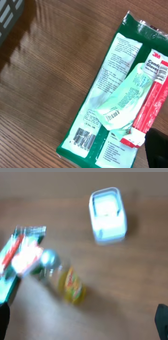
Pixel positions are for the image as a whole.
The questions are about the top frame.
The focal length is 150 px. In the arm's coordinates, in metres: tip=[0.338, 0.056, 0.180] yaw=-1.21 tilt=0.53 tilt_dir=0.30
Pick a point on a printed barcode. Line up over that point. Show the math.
Printed barcode: pixel (82, 136)
Going straight down, the gripper lands at: (61, 109)
Error right in the image ~ 0.038 m
Error up in the image ~ -0.047 m
Image right, in the arm's axes = (cos(yaw), sin(yaw)) = (cos(-1.21), sin(-1.21)) = (0.353, -0.936)
Image up, in the arm's axes = (-sin(yaw), cos(yaw)) = (0.936, 0.353)
Move = error right * image right + error up * image up = 0.038 * (0.353, -0.936) + (-0.047) * (0.936, 0.353) = (-0.031, -0.052) m
Goal = tip + move = (0.338, 0.056) + (-0.031, -0.052) = (0.307, 0.004) m
Distance to move = sqrt((-0.031)**2 + (-0.052)**2) = 0.061 m
Lined up already (within 0.02 m)? 0.061 >= 0.02, so no
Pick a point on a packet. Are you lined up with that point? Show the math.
Packet: pixel (121, 93)
Going straight down, the gripper lands at: (61, 109)
Error right in the image ~ 0.100 m
Error up in the image ~ 0.031 m
Image right, in the arm's axes = (cos(yaw), sin(yaw)) = (cos(-1.21), sin(-1.21)) = (0.353, -0.936)
Image up, in the arm's axes = (-sin(yaw), cos(yaw)) = (0.936, 0.353)
Move = error right * image right + error up * image up = 0.100 * (0.353, -0.936) + 0.031 * (0.936, 0.353) = (0.064, -0.083) m
Goal = tip + move = (0.338, 0.056) + (0.064, -0.083) = (0.402, -0.027) m
Distance to move = sqrt(0.064**2 + (-0.083)**2) = 0.105 m
Lined up (within 0.02 m)? 0.105 >= 0.02, so no
